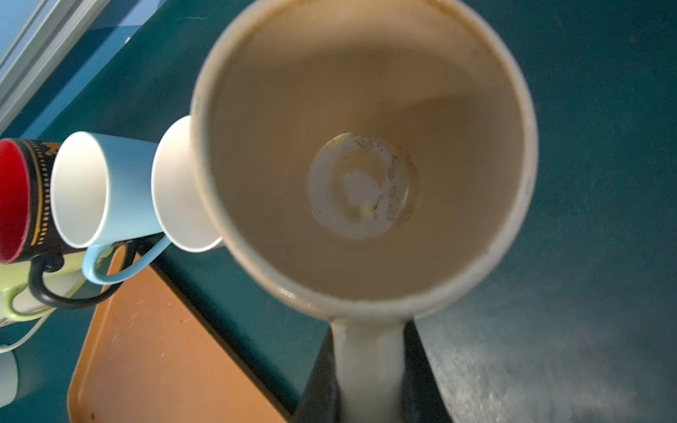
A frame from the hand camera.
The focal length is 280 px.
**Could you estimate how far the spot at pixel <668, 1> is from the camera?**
13 centimeters

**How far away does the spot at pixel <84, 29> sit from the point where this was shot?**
29 centimeters

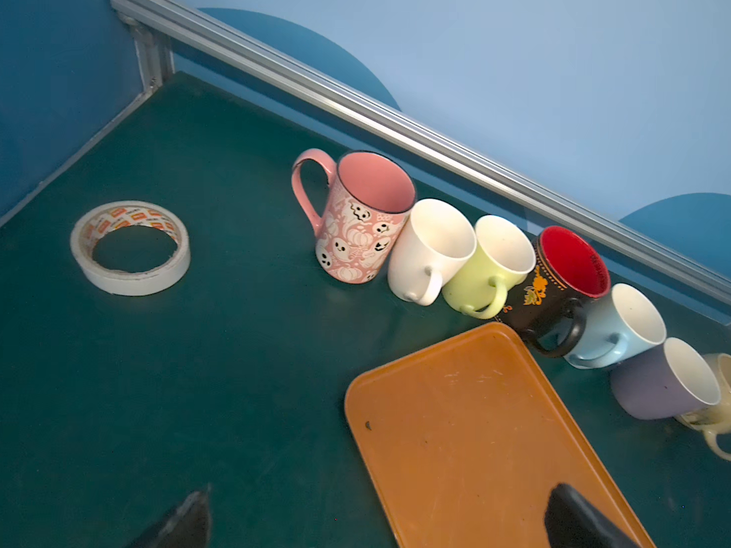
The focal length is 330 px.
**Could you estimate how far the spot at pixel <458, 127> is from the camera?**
53 centimeters

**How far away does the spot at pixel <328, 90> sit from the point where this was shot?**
48 centimeters

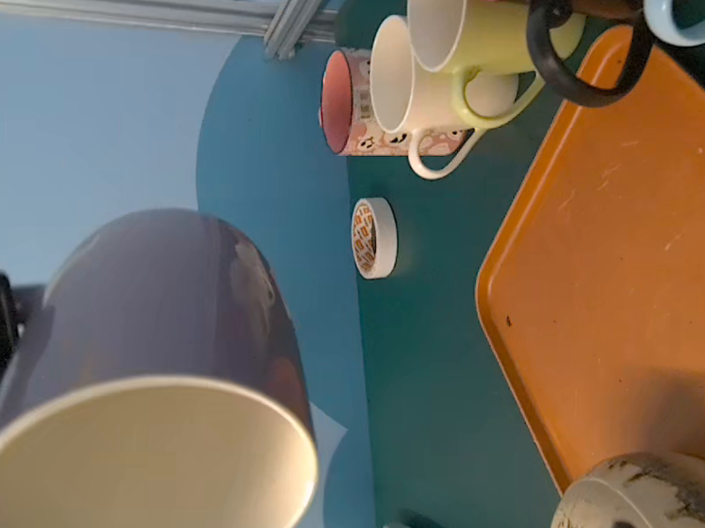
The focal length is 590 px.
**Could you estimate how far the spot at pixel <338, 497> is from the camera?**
87 centimeters

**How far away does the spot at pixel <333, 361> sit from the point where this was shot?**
86 centimeters

